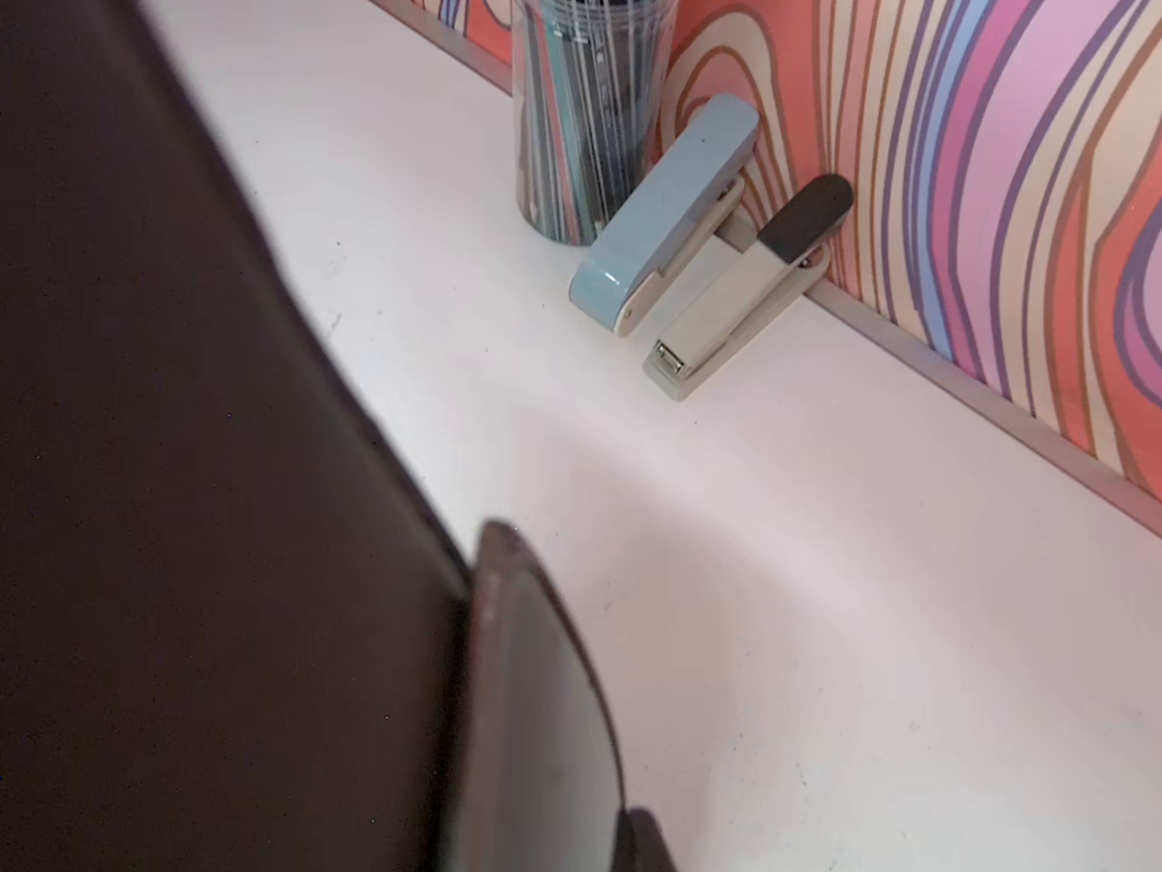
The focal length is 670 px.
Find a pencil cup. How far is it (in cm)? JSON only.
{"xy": [585, 53], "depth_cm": 33.4}
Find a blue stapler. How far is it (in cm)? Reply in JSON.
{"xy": [678, 206], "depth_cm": 39.2}
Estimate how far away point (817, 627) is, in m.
0.36
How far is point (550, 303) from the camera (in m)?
0.43
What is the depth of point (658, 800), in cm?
32.5
